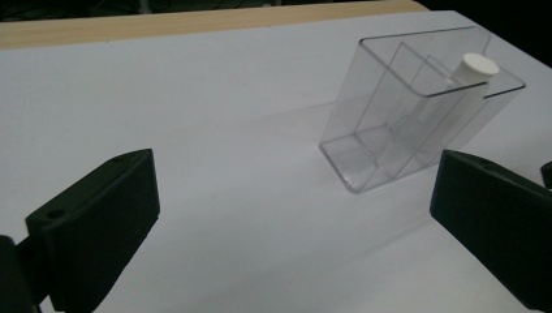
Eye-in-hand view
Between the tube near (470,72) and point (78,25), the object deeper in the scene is point (78,25).
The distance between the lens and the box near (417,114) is seventeen centimetres.
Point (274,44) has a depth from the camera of thirty-six centimetres.
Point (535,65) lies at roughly forty-three centimetres from the camera.
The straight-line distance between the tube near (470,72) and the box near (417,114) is eight centimetres.
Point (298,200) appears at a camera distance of twenty-two centimetres.
